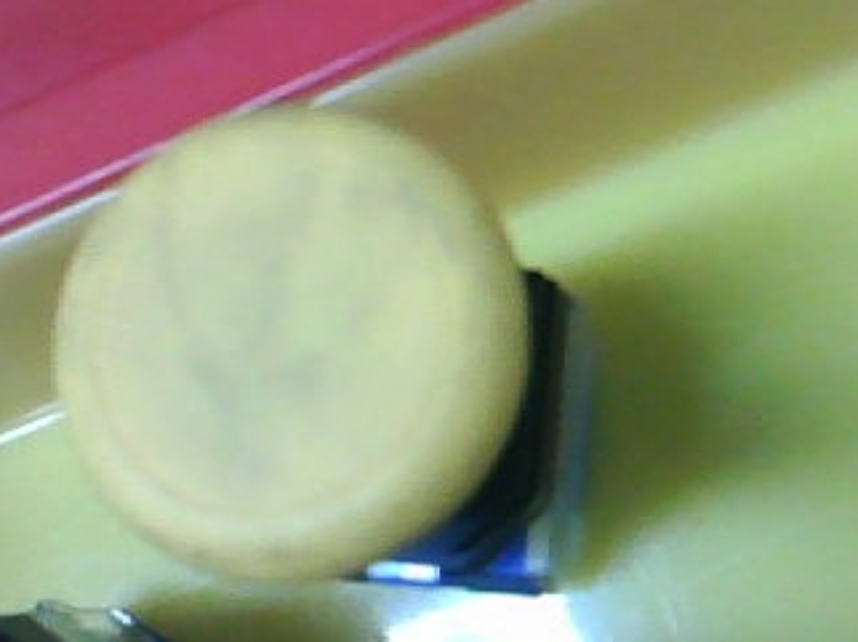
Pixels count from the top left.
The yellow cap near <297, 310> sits 9.8cm from the camera.
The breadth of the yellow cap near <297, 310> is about 3.7cm.
